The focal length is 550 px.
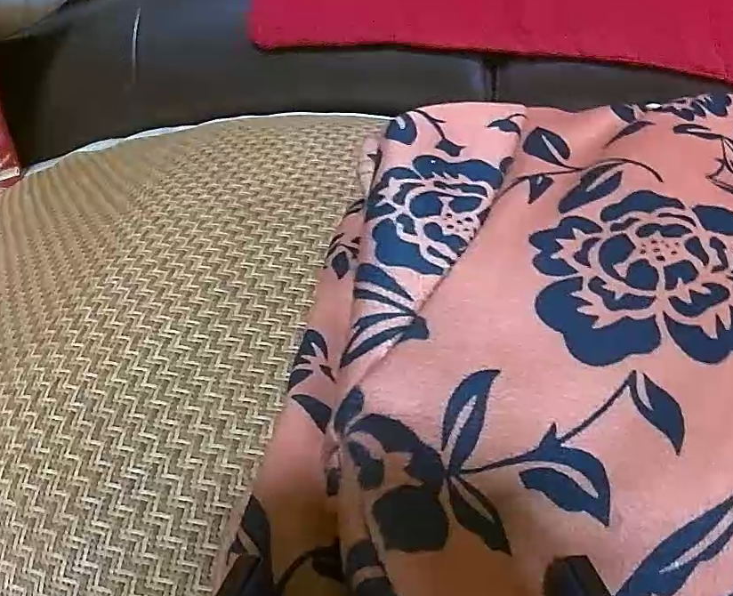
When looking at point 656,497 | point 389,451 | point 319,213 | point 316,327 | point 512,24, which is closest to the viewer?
point 656,497

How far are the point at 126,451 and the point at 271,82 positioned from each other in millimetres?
391

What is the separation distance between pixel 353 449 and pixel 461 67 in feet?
1.33

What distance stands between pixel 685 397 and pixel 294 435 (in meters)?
0.11

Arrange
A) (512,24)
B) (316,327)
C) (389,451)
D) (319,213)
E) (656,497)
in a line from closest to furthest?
(656,497)
(389,451)
(316,327)
(319,213)
(512,24)

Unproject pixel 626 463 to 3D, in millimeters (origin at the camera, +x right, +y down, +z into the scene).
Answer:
(60, 36, 111)

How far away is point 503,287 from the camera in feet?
0.53

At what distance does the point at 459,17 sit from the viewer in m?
0.43

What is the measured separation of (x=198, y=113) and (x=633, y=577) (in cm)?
50.3

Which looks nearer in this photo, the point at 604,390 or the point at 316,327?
the point at 604,390

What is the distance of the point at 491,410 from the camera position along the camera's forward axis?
0.13 metres

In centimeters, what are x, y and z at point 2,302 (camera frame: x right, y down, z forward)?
(-18.8, -0.9, 23.8)

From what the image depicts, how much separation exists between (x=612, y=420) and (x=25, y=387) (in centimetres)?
21.2

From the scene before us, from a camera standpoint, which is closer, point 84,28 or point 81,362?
point 81,362

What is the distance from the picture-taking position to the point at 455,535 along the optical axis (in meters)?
0.11

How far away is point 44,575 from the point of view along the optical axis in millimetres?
130

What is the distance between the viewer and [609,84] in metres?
0.42

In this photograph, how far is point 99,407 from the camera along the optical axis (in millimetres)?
179

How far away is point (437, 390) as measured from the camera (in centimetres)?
13.6

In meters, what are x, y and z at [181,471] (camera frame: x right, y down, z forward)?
(-0.059, 0.052, 0.158)

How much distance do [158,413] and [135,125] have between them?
0.41m

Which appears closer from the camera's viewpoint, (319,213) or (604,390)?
(604,390)

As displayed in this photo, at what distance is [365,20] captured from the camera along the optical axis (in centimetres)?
44.0
